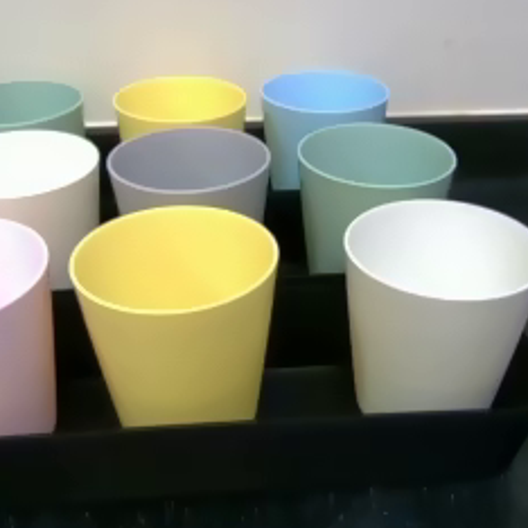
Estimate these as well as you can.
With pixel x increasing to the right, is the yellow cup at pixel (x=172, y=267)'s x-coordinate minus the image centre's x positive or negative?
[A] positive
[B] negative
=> B
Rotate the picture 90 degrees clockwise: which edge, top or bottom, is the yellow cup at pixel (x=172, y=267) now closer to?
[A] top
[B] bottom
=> A
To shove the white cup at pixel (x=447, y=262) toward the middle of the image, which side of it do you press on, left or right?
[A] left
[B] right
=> B
